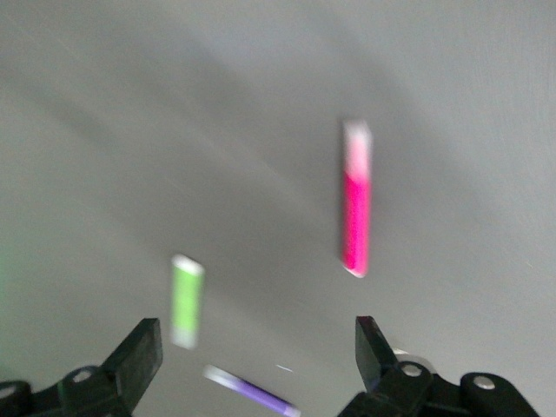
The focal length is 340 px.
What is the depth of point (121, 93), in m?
0.243
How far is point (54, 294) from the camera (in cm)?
38.7
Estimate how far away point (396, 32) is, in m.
0.200
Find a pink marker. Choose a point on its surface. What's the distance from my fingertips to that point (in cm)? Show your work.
Where the fingertips would meet: at (259, 339), depth ~ 16.4 cm
Pink marker: at (358, 138), depth ~ 23.9 cm
Ahead = object depth - fingertip depth = 23.9 - 16.4 = 7.5 cm
Right of the fingertips ~ 6.5 cm
Down from the fingertips ~ -11.5 cm
Distance = sqrt(ahead**2 + right**2 + down**2) = sqrt(7.5**2 + 6.5**2 + (-11.5)**2) = 15.2 cm
